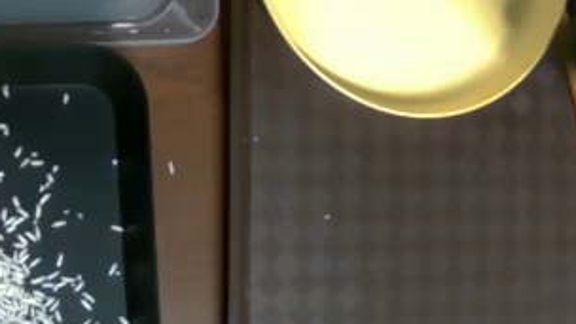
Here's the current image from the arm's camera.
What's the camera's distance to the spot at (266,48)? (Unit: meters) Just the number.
0.320
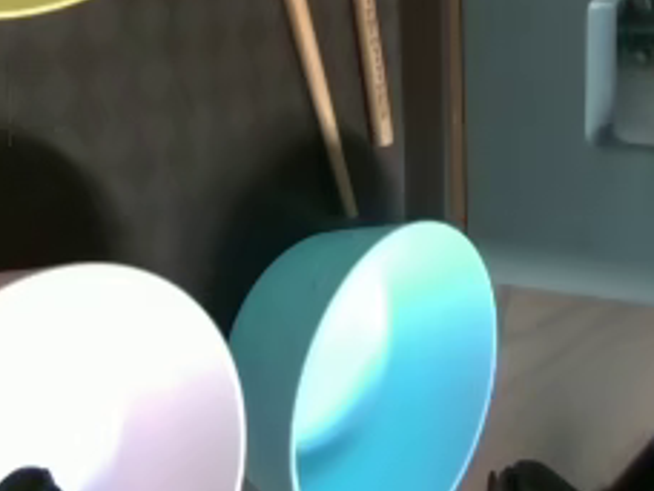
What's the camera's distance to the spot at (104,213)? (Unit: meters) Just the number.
0.275
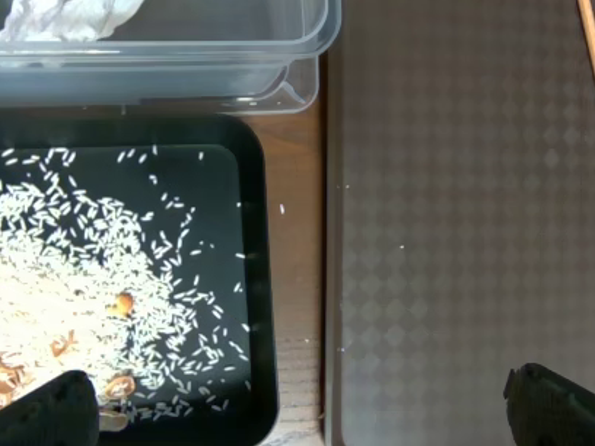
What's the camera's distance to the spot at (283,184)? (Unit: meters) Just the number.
0.305
